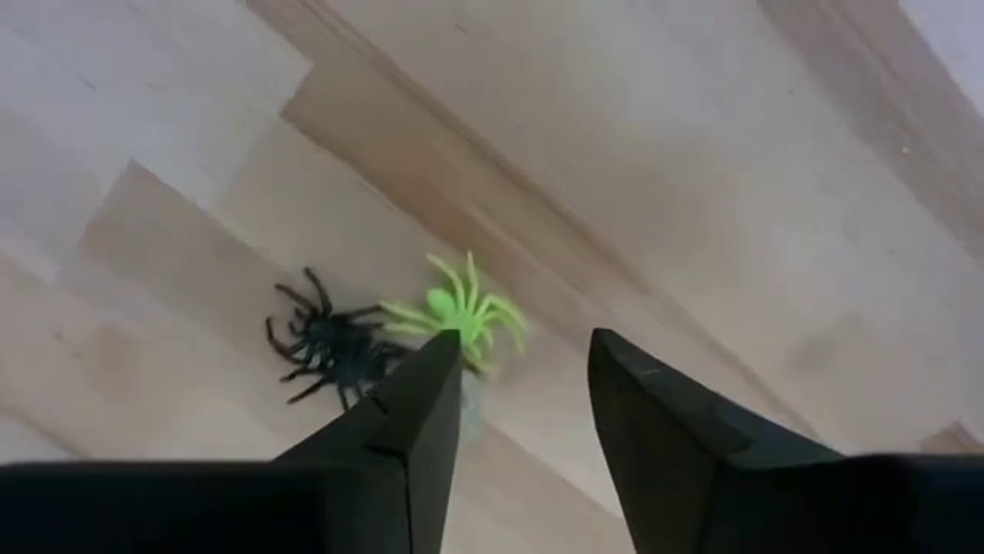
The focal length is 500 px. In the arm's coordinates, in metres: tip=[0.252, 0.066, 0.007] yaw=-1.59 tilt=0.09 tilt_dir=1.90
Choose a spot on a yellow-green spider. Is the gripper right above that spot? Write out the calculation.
Yellow-green spider: pixel (463, 313)
Going straight down, the gripper lands at: (536, 324)
Offset right in the picture ≈ -0.018 m
Offset up in the picture ≈ 0.003 m
Picture right, in the arm's axes = (cos(yaw), sin(yaw)) = (cos(-1.59), sin(-1.59)) = (-0.019, -1.000)
Picture up, in the arm's axes = (-sin(yaw), cos(yaw)) = (1.000, -0.019)
Move = offset right · picture right + offset up · picture up = -0.018 · (-0.019, -1.000) + 0.003 · (1.000, -0.019) = (0.003, 0.018) m
Goal = tip + move = (0.252, 0.066) + (0.003, 0.018) = (0.255, 0.084) m
Distance to move = √(0.003² + 0.018²) = 0.018 m
Lined up (within 0.02 m)? 0.018 < 0.02, so yes
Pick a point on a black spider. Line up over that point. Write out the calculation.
Black spider: pixel (335, 351)
Going straight down, the gripper lands at: (536, 324)
Offset right in the picture ≈ -0.051 m
Offset up in the picture ≈ -0.008 m
Picture right, in the arm's axes = (cos(yaw), sin(yaw)) = (cos(-1.59), sin(-1.59)) = (-0.019, -1.000)
Picture up, in the arm's axes = (-sin(yaw), cos(yaw)) = (1.000, -0.019)
Move = offset right · picture right + offset up · picture up = -0.051 · (-0.019, -1.000) + (-0.008) · (1.000, -0.019) = (-0.007, 0.051) m
Goal = tip + move = (0.252, 0.066) + (-0.007, 0.051) = (0.245, 0.117) m
Distance to move = √((-0.007)² + 0.051²) = 0.051 m
Already lined up (within 0.02 m)? 0.051 ≥ 0.02, so no
